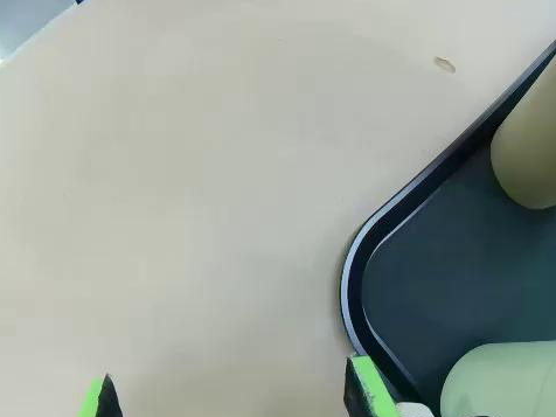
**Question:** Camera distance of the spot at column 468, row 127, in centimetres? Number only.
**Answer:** 26.1

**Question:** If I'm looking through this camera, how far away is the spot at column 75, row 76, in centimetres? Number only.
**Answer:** 27.8

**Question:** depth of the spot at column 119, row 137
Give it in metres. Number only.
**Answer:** 0.264

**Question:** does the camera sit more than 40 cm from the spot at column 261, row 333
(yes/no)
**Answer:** No

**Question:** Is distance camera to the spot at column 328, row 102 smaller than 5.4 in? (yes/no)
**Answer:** No

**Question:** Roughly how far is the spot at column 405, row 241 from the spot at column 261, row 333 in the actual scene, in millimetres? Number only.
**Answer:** 100

